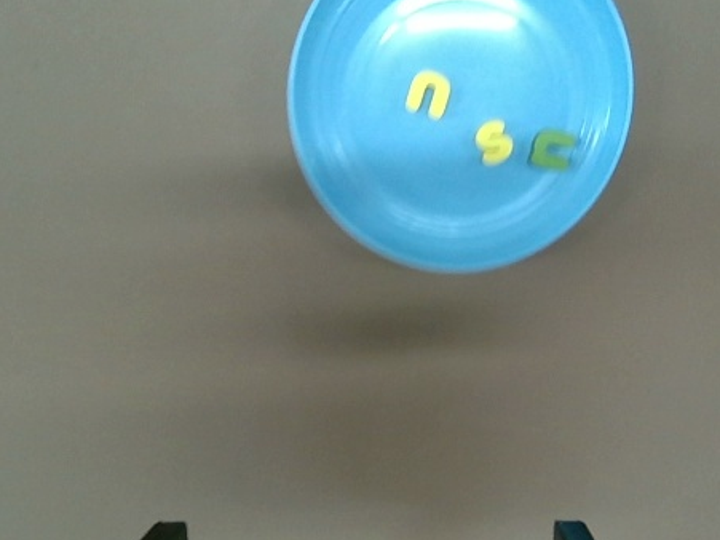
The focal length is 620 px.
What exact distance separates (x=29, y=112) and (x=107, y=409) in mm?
210

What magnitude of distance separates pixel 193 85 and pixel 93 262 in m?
0.138

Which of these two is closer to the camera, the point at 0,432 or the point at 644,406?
the point at 644,406

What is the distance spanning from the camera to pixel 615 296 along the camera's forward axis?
16.22 inches

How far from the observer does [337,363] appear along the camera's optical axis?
0.442 meters

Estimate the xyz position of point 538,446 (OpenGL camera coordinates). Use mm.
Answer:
(136, -134, -455)

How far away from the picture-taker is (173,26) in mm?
376

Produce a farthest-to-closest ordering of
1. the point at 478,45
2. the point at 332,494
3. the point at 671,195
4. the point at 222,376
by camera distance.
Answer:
the point at 332,494, the point at 222,376, the point at 671,195, the point at 478,45

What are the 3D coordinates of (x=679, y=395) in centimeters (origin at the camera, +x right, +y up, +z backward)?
(23.6, -9.2, -43.4)

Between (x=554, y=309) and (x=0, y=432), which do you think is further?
(x=0, y=432)

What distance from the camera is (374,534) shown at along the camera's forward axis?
1.609ft

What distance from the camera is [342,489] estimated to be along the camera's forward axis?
18.80 inches

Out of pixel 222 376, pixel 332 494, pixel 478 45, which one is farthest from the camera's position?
pixel 332 494

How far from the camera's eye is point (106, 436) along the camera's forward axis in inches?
18.64

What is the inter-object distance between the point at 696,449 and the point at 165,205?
42.5 centimetres

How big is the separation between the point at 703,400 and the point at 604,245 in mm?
149

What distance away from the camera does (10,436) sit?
478 millimetres

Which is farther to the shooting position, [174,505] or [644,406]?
[174,505]

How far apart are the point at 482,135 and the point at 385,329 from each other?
147 mm

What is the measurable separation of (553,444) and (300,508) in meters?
0.204

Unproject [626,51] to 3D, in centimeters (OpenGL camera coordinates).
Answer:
(14.8, 12.1, -33.7)

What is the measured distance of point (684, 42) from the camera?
0.358m

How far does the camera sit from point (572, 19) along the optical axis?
13.71 inches
